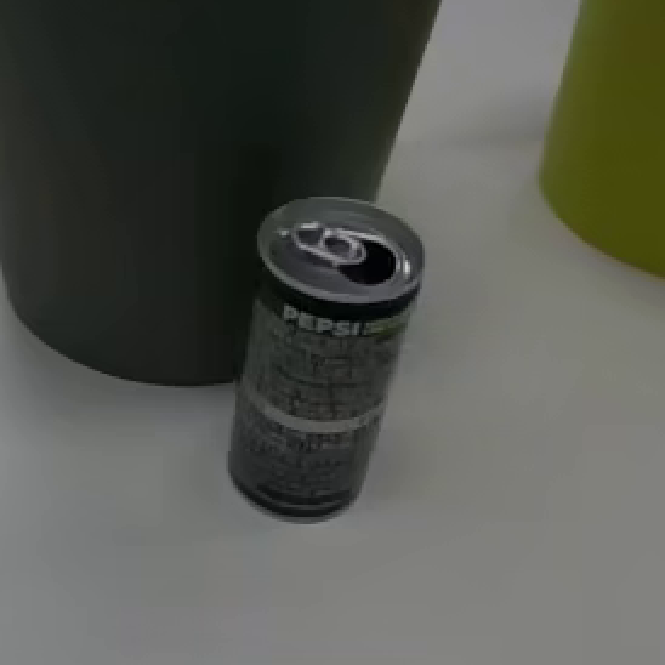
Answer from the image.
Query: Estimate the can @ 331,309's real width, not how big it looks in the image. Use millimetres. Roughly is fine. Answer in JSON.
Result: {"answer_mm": 48}
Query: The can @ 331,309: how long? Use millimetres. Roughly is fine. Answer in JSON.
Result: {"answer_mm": 114}
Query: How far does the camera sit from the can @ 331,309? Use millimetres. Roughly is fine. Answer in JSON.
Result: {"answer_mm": 281}
